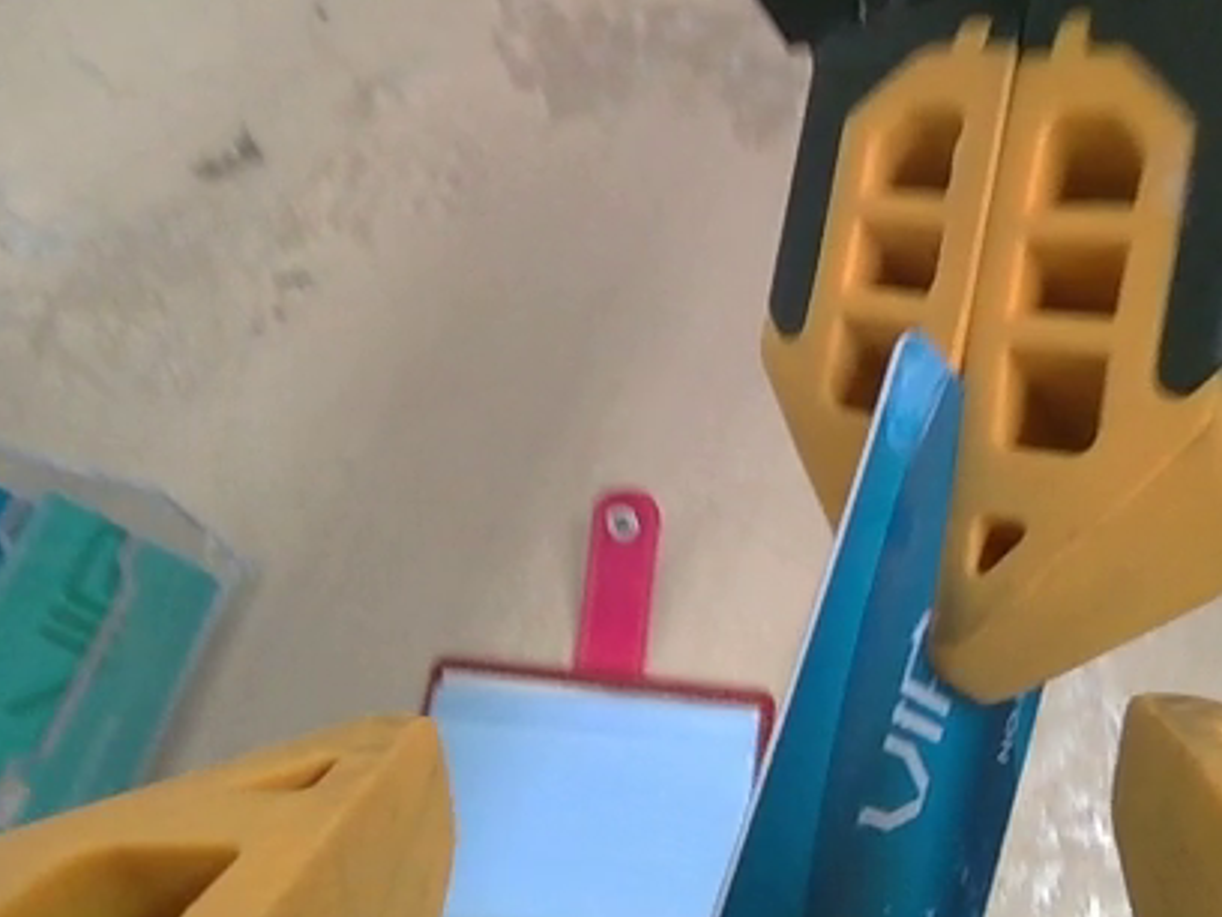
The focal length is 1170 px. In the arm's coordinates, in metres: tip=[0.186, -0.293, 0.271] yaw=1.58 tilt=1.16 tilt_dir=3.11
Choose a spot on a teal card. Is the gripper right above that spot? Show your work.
Teal card: pixel (43, 708)
Spot straight below the gripper: (768, 761)
Gap right in the picture ≈ -0.173 m
Gap up in the picture ≈ 0.086 m
Picture right, in the arm's axes = (cos(yaw), sin(yaw)) = (cos(1.58), sin(1.58)) = (-0.009, 1.000)
Picture up, in the arm's axes = (-sin(yaw), cos(yaw)) = (-1.000, -0.009)
Move = gap right × picture right + gap up × picture up = -0.173 × (-0.009, 1.000) + 0.086 × (-1.000, -0.009) = (-0.084, -0.174) m
New position = tip + move = (0.186, -0.293) + (-0.084, -0.174) = (0.102, -0.467) m
Length of the move = √((-0.084)² + (-0.174)²) = 0.193 m
Lined up (within 0.02 m)? 0.193 ≥ 0.02, so no
